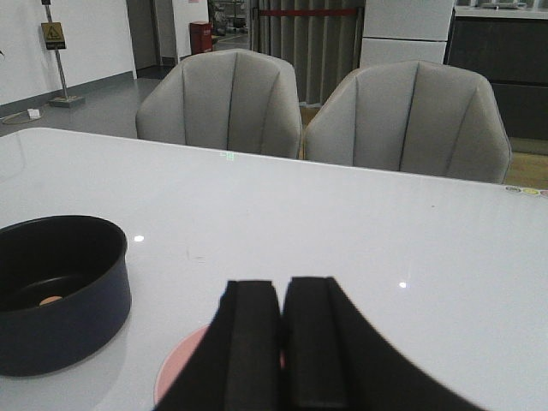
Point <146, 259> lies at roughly 57.5 cm from the camera.
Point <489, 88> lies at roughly 98.1 cm from the camera.
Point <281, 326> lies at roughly 10.2 cm from the camera.
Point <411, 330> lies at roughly 46.1 cm from the camera.
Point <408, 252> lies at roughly 59.1 cm from the camera.
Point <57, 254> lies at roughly 51.8 cm from the camera.
